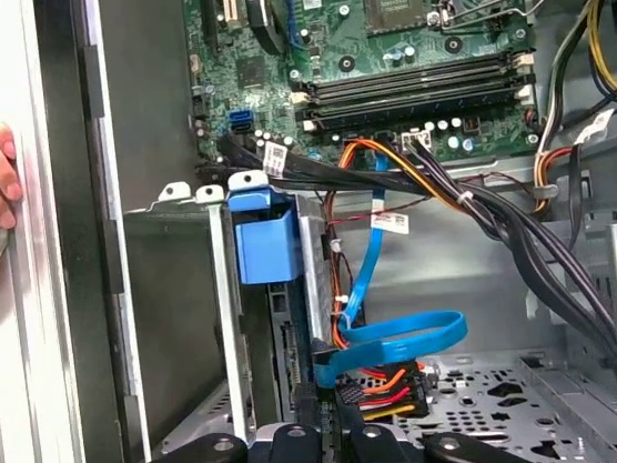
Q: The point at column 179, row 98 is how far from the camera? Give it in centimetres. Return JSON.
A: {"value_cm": 30.9}
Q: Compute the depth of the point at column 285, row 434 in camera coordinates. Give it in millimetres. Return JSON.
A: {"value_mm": 112}
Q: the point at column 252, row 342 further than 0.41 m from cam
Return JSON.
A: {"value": false}
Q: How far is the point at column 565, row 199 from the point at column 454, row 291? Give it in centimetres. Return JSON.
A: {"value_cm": 10.0}
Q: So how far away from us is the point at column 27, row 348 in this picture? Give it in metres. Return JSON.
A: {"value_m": 0.390}
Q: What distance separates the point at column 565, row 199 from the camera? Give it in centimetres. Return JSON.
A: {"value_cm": 27.0}
